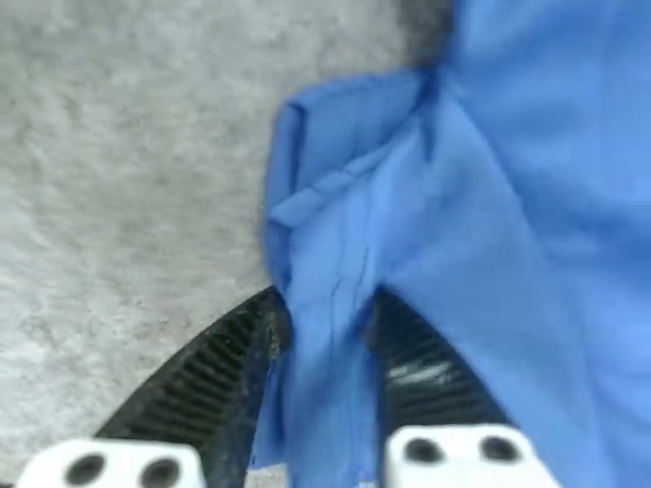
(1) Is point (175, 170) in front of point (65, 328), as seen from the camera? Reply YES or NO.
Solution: YES
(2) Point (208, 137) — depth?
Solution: 10.2 centimeters
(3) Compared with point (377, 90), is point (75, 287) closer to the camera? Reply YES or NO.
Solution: NO
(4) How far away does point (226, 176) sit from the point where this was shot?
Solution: 10.6 centimeters
